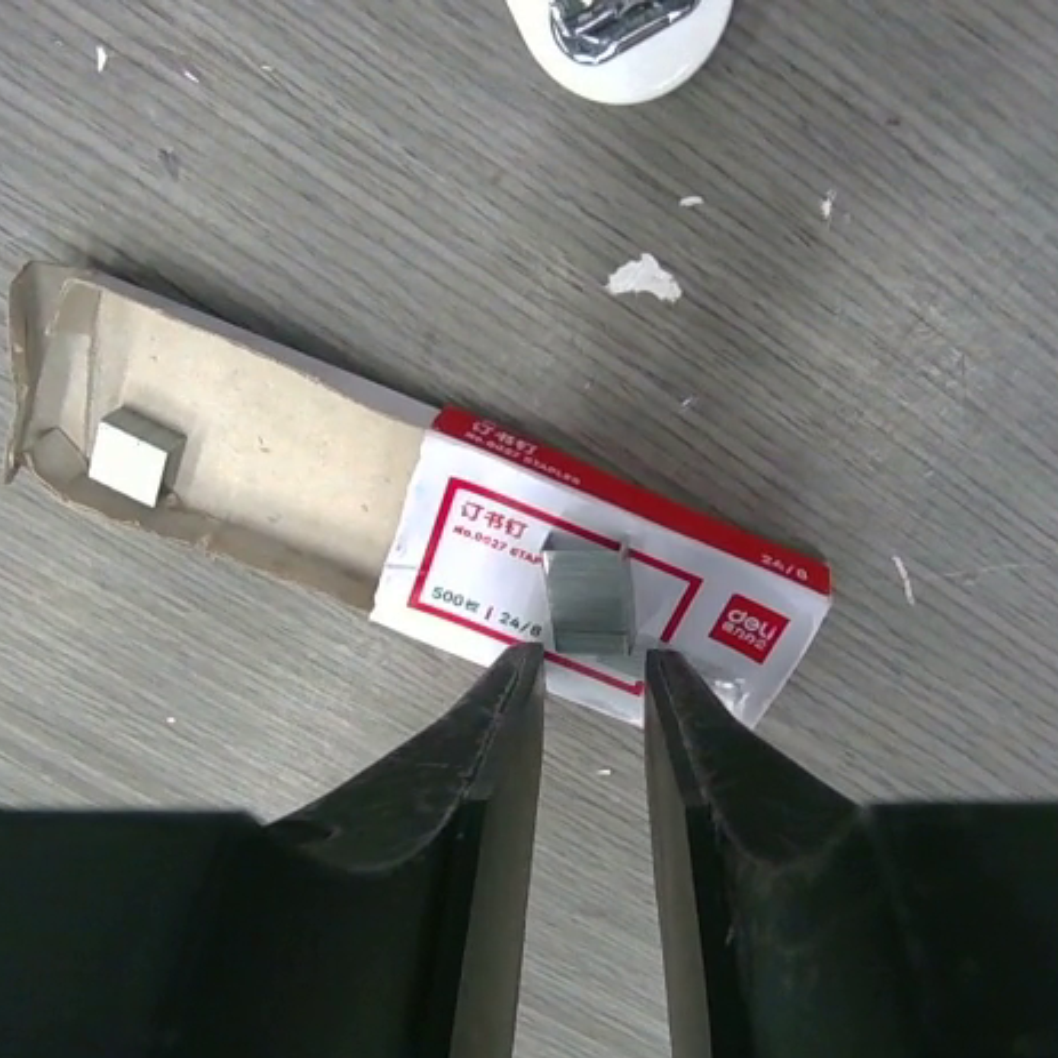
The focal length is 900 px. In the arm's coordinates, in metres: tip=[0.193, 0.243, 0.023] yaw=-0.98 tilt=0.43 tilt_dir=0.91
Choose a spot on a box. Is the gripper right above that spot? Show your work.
Box: pixel (371, 497)
Where the gripper would land: (592, 662)
Gap right in the image ≈ -0.040 m
Gap up in the image ≈ 0.023 m
Image right, in the arm's axes = (cos(yaw), sin(yaw)) = (cos(-0.98), sin(-0.98)) = (0.557, -0.830)
Image up, in the arm's axes = (-sin(yaw), cos(yaw)) = (0.830, 0.557)
Move = gap right * image right + gap up * image up = -0.040 * (0.557, -0.830) + 0.023 * (0.830, 0.557) = (-0.003, 0.046) m
Target = tip + move = (0.193, 0.243) + (-0.003, 0.046) = (0.190, 0.289) m
Length of the move = sqrt((-0.003)^2 + 0.046^2) = 0.046 m
Lined up (within 0.02 m)? 0.046 >= 0.02, so no
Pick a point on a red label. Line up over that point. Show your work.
Red label: pixel (750, 629)
Where the gripper would land: (592, 662)
Gap right in the image ≈ 0.026 m
Gap up in the image ≈ 0.008 m
Image right, in the arm's axes = (cos(yaw), sin(yaw)) = (cos(-0.98), sin(-0.98)) = (0.557, -0.830)
Image up, in the arm's axes = (-sin(yaw), cos(yaw)) = (0.830, 0.557)
Move = gap right * image right + gap up * image up = 0.026 * (0.557, -0.830) + 0.008 * (0.830, 0.557) = (0.021, -0.017) m
Target = tip + move = (0.193, 0.243) + (0.021, -0.017) = (0.214, 0.226) m
Length of the move = sqrt(0.021^2 + (-0.017)^2) = 0.027 m
Lined up before moving (within 0.02 m)? 0.027 >= 0.02, so no
